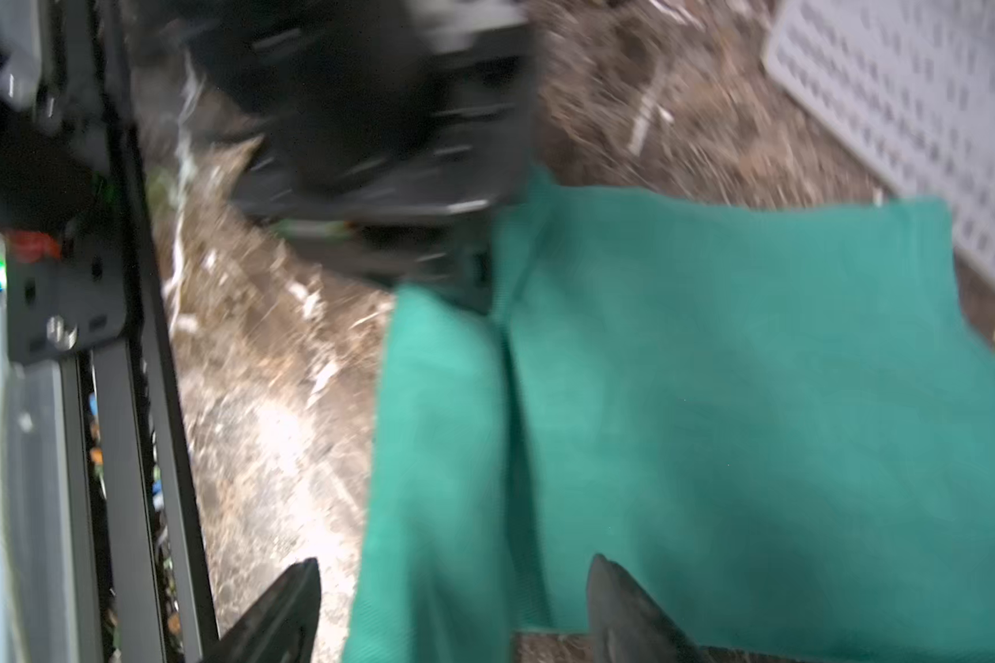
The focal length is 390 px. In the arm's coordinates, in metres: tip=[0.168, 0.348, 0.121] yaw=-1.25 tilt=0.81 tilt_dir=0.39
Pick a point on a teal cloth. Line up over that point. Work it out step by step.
Teal cloth: at (717, 405)
Going straight down, the gripper lands at: (464, 535)
Offset right in the picture ≈ 0.125 m
Offset up in the picture ≈ 0.059 m
Picture right, in the arm's axes = (cos(yaw), sin(yaw)) = (cos(-1.25), sin(-1.25)) = (0.315, -0.949)
Picture up, in the arm's axes = (-sin(yaw), cos(yaw)) = (0.949, 0.315)
Move = offset right × picture right + offset up × picture up = 0.125 × (0.315, -0.949) + 0.059 × (0.949, 0.315) = (0.095, -0.100) m
Target = tip + move = (0.168, 0.348) + (0.095, -0.100) = (0.263, 0.248) m
Distance to move = √(0.095² + (-0.100)²) = 0.138 m
Lined up before the move (within 0.02 m)? 0.138 ≥ 0.02, so no
